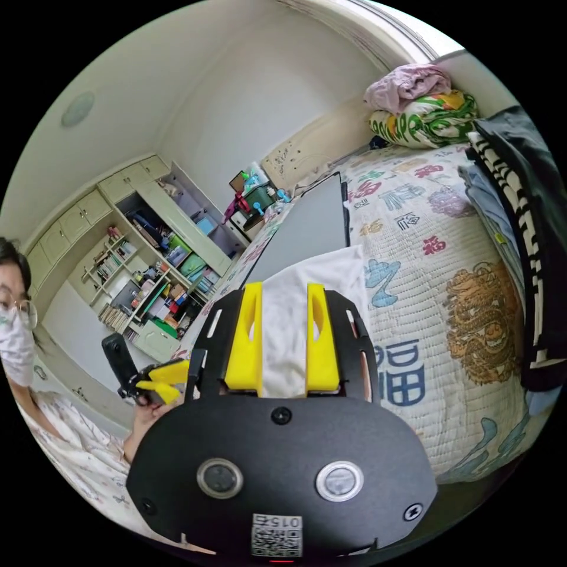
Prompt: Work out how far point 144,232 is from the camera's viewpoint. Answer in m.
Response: 2.44

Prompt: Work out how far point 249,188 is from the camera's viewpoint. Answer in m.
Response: 2.45

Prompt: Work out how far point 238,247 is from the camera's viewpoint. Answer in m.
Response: 4.12

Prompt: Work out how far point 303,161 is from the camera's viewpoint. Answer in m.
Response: 2.15

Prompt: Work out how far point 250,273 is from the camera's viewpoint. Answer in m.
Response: 0.96

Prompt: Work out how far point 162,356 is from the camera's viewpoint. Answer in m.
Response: 2.36

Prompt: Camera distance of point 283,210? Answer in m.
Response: 1.88

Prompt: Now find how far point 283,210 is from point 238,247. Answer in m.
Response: 2.53

